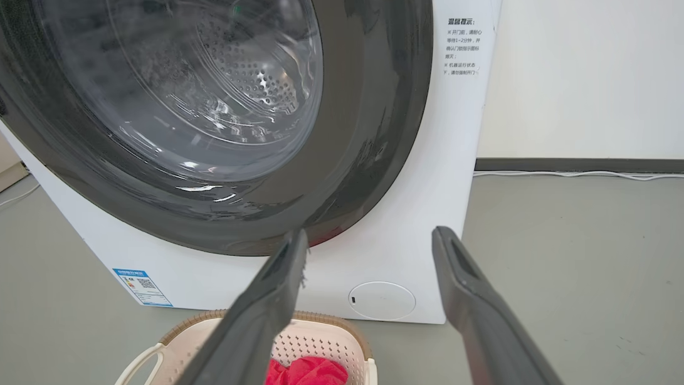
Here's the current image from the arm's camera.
far object the point at column 199, row 130 vs the point at column 646, row 268:
The point at column 646, row 268.
3D dist the point at column 75, row 343 to the point at column 424, row 210:
734 mm.
the point at column 75, row 343 depth value:
630 mm.
the point at column 199, row 130 distance from the point at column 150, row 32:
115 mm.
the point at column 150, row 32 distance to camera:
336 mm.
